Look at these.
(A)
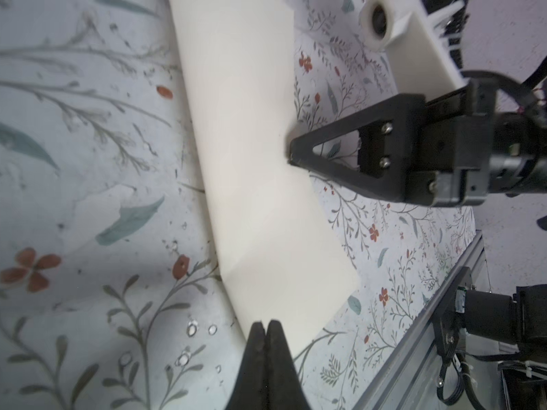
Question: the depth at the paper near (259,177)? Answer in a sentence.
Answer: From the look of it, the paper near (259,177) is 6 in from the camera.

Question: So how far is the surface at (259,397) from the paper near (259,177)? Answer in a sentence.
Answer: A string stretched from the surface at (259,397) to the paper near (259,177) would measure 4 in.

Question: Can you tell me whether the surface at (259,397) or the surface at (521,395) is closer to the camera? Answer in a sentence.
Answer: When the surface at (259,397) and the surface at (521,395) are compared by distance to the camera, the closer is the surface at (259,397).

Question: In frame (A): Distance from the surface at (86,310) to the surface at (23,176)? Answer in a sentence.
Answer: The surface at (23,176) and the surface at (86,310) are 2 in apart.

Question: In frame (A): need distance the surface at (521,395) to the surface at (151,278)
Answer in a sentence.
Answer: A straight line from the surface at (521,395) to the surface at (151,278) would be 35 in long.

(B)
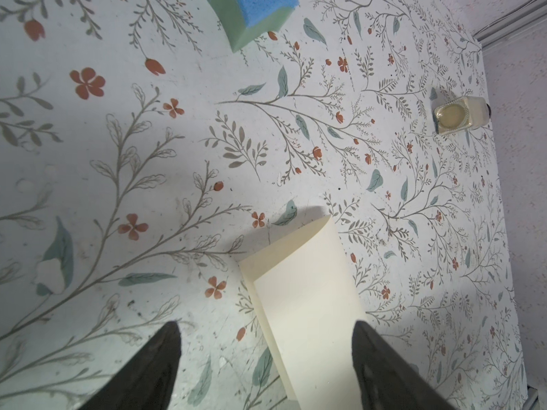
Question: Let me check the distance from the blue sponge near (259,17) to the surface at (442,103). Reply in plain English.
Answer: Straight-line distance, the blue sponge near (259,17) to the surface at (442,103): 15 in.

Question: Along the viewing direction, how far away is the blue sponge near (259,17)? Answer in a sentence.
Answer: From the viewpoint of this photo, the blue sponge near (259,17) is 6 in away.

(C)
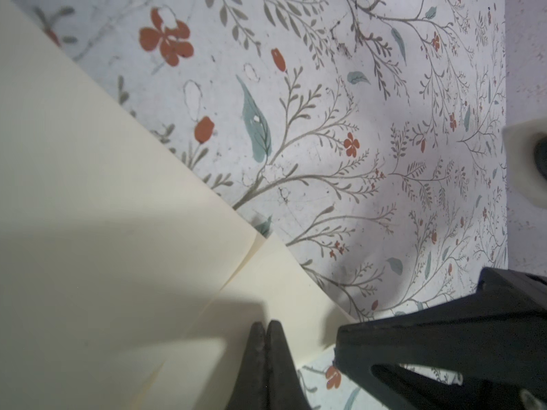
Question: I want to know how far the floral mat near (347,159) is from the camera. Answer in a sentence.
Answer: From where the picture was taken, the floral mat near (347,159) is about 5 in away.

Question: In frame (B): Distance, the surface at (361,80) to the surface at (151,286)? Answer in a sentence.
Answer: A straight line from the surface at (361,80) to the surface at (151,286) would be 11 in long.

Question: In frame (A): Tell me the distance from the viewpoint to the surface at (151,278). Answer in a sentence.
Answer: The surface at (151,278) lies at roughly 4 in from the camera.

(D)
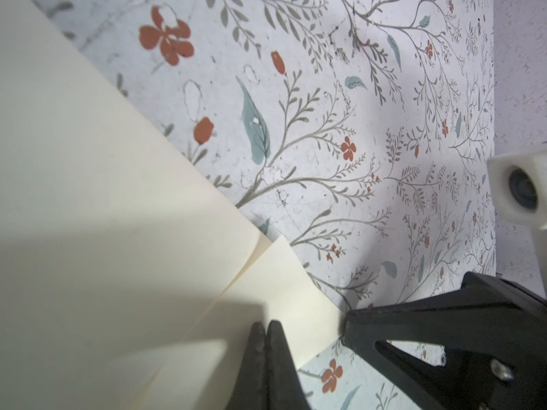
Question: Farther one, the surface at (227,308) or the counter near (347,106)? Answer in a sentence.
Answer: Looking at the surface at (227,308) and the counter near (347,106), the one further back is the counter near (347,106).

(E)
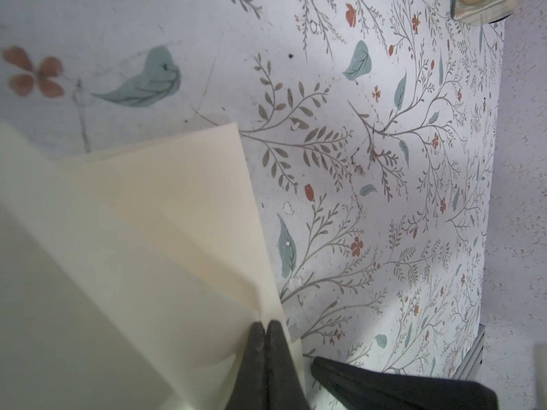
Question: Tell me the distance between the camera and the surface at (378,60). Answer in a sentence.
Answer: The surface at (378,60) sits 6 in from the camera.

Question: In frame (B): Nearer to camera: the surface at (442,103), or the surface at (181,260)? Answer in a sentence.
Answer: Weighing the surface at (442,103) against the surface at (181,260) for camera distance, the nearer is the surface at (181,260).

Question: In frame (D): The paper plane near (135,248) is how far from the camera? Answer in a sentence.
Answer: The z-distance from the camera to the paper plane near (135,248) is 3 in.

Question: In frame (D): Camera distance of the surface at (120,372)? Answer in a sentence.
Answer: The surface at (120,372) lies at roughly 3 in from the camera.

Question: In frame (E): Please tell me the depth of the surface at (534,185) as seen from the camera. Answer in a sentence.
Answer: The surface at (534,185) lies at roughly 17 in from the camera.

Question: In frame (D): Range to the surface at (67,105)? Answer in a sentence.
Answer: The surface at (67,105) appears at a camera distance of 2 in.

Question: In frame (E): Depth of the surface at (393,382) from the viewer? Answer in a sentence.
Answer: The surface at (393,382) sits 5 in from the camera.

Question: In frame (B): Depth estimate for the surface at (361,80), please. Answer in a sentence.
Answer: Along the camera's viewing axis, the surface at (361,80) is 11 in out.

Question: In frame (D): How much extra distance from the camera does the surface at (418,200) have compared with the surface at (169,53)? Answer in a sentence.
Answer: The distance from the camera to the surface at (418,200) exceeds that to the surface at (169,53) by 5 in.

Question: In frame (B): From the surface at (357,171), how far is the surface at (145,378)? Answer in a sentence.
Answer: In the real scene, the surface at (357,171) and the surface at (145,378) are separated by 9 in, point to point.

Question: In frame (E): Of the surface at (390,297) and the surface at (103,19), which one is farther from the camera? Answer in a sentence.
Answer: Between the surface at (103,19) and the surface at (390,297), the object deeper in the scene is the surface at (390,297).

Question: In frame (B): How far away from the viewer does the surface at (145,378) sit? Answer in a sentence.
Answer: Along the camera's viewing axis, the surface at (145,378) is 3 in out.

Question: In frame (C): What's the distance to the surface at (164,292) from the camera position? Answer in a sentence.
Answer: From where the picture was taken, the surface at (164,292) is about 3 in away.

